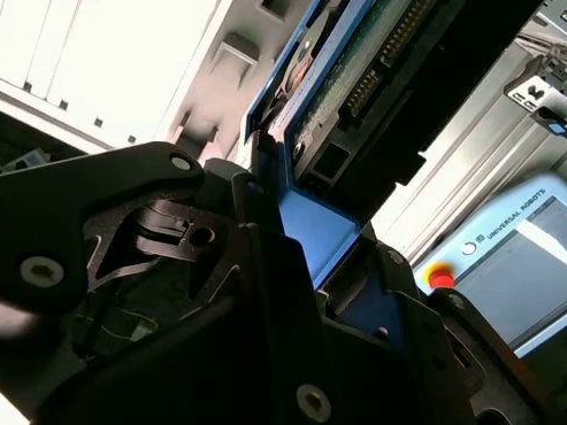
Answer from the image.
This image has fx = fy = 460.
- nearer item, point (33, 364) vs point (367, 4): point (33, 364)
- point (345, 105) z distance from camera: 12.8 cm
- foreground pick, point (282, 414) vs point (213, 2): point (282, 414)
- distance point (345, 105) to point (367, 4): 3.9 cm
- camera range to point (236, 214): 10.7 cm
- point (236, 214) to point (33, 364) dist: 5.4 cm
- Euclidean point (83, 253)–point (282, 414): 4.0 cm
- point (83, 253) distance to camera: 7.3 cm
